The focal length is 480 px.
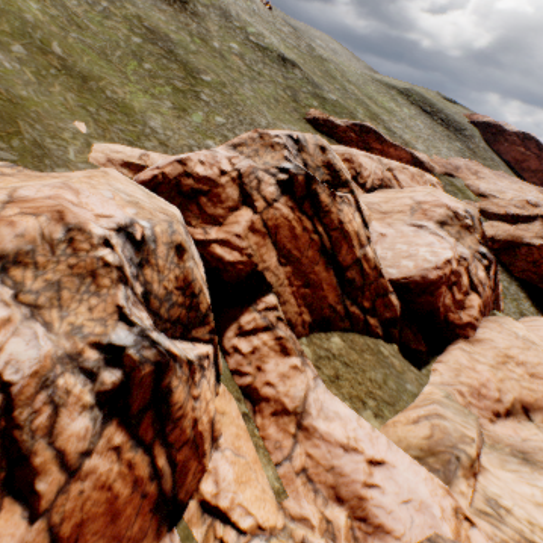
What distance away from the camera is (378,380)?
25.9 metres

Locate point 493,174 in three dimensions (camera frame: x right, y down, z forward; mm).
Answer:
(31570, -14272, 69018)

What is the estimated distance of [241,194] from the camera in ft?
80.0

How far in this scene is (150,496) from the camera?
46.6 ft

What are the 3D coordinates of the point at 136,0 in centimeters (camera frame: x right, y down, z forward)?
(-1459, -2930, 4757)

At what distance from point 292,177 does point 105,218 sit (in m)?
13.2

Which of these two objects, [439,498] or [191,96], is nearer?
[439,498]

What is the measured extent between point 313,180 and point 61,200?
15281 mm

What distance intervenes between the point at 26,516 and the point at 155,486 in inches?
170

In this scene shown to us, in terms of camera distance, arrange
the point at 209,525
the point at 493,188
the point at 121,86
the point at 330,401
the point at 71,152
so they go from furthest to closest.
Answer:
the point at 493,188 → the point at 121,86 → the point at 71,152 → the point at 330,401 → the point at 209,525

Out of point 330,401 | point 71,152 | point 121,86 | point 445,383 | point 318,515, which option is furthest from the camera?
point 121,86

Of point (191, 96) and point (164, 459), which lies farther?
point (191, 96)

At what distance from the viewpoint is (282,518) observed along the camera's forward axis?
17934 mm

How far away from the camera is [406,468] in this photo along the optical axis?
20.2 meters

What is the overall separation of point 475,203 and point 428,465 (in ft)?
138

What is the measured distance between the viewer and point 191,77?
41057 millimetres

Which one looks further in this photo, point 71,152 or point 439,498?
point 71,152

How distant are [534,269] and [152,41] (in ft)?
139

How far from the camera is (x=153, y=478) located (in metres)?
14.1

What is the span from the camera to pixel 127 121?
99.5 feet

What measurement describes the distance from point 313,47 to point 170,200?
6244 cm

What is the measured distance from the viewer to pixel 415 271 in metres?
30.9

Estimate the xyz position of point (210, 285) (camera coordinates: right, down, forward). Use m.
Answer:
(-2.90, 0.46, 23.10)
